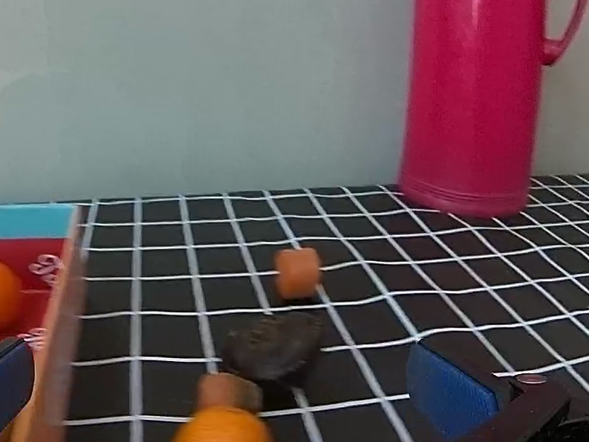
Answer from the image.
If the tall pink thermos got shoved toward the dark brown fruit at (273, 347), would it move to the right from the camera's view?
no

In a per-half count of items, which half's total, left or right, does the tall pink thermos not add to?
left

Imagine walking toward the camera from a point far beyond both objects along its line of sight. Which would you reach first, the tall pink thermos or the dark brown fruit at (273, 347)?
the tall pink thermos

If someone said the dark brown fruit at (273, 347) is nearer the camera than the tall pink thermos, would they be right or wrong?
right

